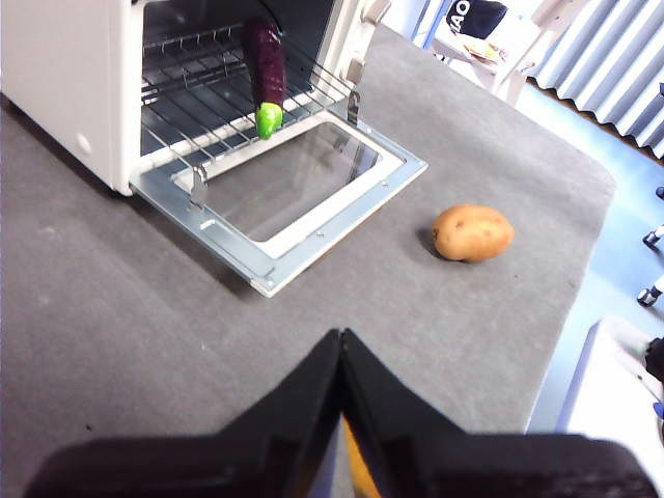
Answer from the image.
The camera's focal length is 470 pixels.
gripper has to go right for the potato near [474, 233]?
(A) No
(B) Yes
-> B
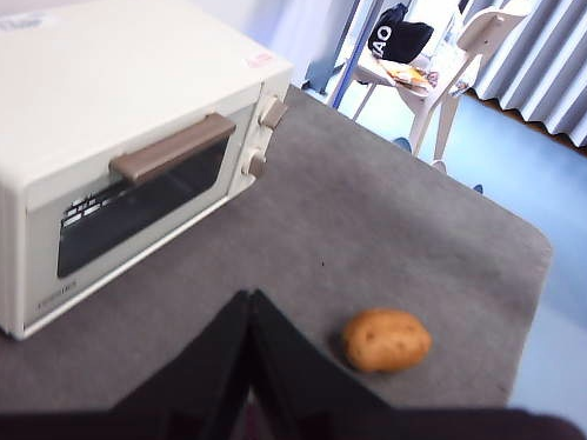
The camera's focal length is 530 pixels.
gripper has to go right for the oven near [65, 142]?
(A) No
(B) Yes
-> A
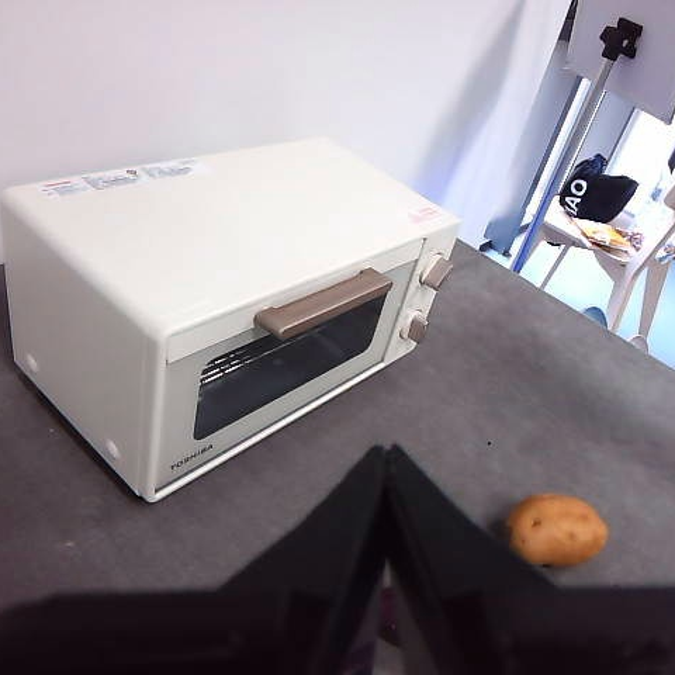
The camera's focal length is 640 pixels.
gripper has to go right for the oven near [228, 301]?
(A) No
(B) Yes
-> A
